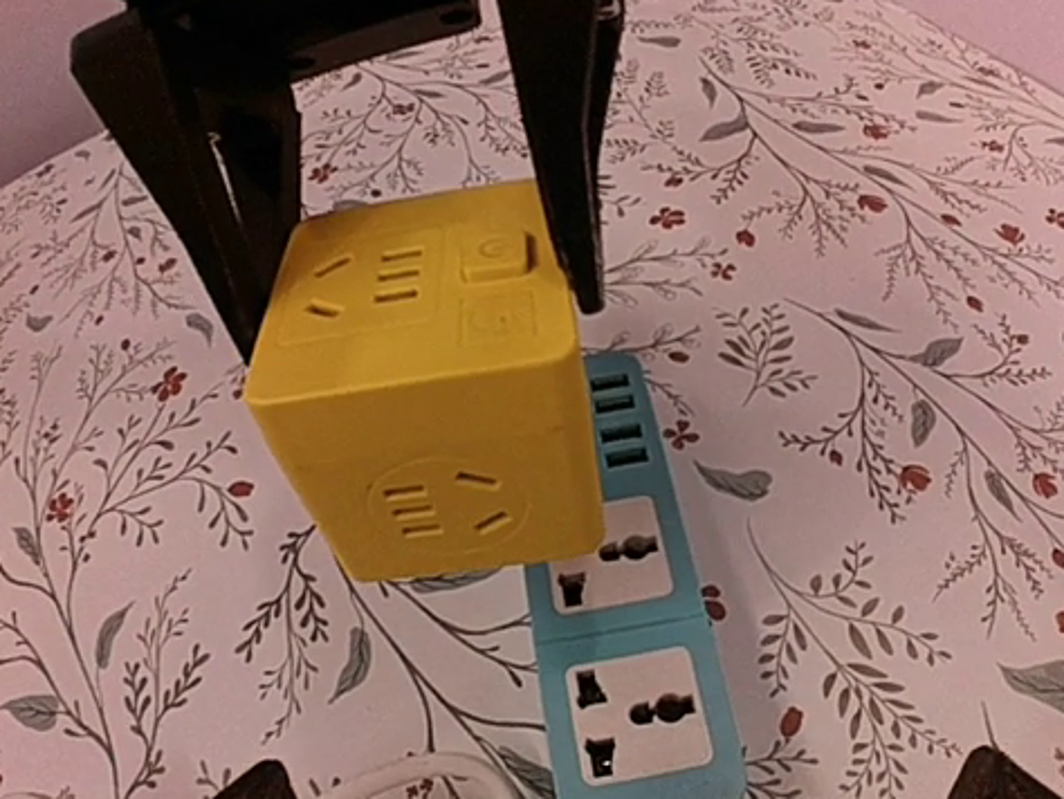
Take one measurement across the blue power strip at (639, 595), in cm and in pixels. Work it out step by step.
True size: about 4.8 cm
Opposite edges: (529, 614), (700, 586)
Size in the image = sqrt((700 - 529)^2 + (614 - 586)^2) = 173 px
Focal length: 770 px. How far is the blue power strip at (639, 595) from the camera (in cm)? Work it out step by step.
Distance from the camera = focal length * true size / size in the image = 770 * 4.8 / 173 = 21.4 cm
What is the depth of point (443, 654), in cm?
23.2
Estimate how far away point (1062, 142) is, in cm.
40.4
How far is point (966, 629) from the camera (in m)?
0.23
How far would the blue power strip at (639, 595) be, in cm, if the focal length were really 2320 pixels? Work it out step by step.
Distance from the camera = focal length * true size / size in the image = 2320 * 4.8 / 173 = 64.4 cm
